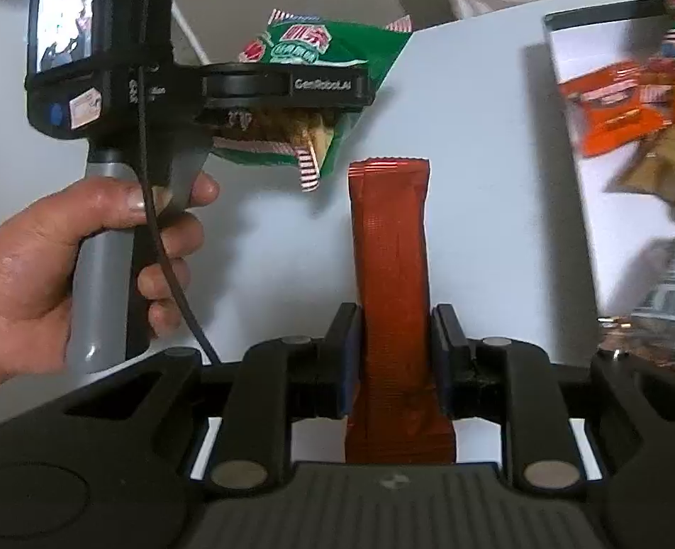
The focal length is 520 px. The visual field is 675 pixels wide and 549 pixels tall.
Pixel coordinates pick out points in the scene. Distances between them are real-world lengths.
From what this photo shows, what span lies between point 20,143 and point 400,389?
0.717 meters

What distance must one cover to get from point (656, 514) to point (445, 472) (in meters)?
0.026

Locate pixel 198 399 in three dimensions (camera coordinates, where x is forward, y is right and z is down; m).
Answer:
(0.090, -0.025, 0.022)

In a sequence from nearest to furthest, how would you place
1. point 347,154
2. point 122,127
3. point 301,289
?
point 122,127 < point 301,289 < point 347,154

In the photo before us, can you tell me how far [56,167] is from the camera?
0.696m

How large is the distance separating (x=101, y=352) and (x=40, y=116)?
10.9cm

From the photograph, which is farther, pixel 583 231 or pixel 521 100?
pixel 521 100

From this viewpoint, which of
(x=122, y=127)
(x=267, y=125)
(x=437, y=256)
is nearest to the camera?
(x=122, y=127)

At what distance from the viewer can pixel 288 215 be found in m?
0.398

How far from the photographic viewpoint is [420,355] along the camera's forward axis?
128 mm

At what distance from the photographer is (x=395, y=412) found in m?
0.130

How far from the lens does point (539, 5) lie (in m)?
0.437

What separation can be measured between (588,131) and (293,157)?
0.584 ft

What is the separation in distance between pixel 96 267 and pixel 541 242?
0.232 m

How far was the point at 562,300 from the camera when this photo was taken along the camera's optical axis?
25.9 centimetres

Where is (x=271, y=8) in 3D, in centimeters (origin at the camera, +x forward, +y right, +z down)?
(58.3, -8.7, -31.7)

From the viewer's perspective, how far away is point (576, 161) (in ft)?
0.951

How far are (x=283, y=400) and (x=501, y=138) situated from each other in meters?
0.318

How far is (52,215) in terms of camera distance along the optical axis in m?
0.205

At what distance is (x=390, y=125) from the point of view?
1.359 feet

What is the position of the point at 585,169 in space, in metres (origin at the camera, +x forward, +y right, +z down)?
(0.297, 0.152, -0.062)

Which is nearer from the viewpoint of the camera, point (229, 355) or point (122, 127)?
point (122, 127)

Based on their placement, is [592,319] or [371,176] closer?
[371,176]
